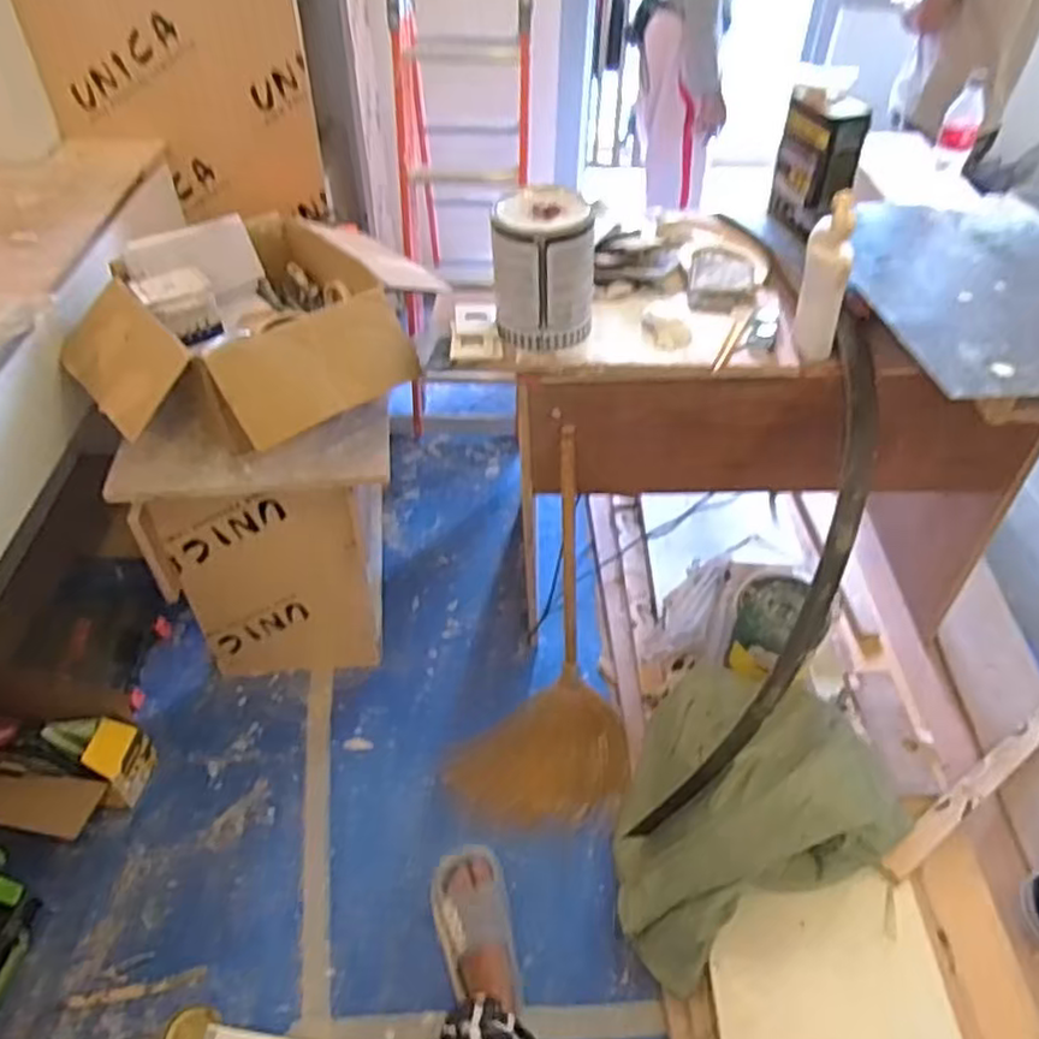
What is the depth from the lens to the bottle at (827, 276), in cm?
121.0
